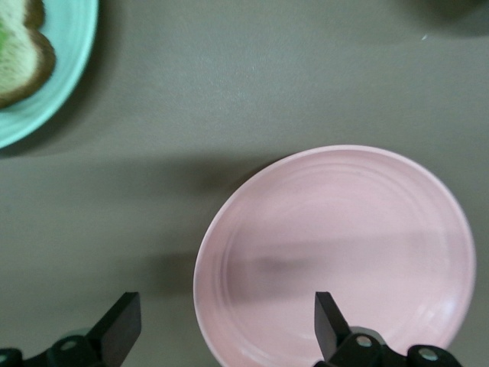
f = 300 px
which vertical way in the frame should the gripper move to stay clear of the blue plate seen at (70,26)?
down
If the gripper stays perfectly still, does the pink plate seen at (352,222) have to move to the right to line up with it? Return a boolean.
false
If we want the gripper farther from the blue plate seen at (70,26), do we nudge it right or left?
right
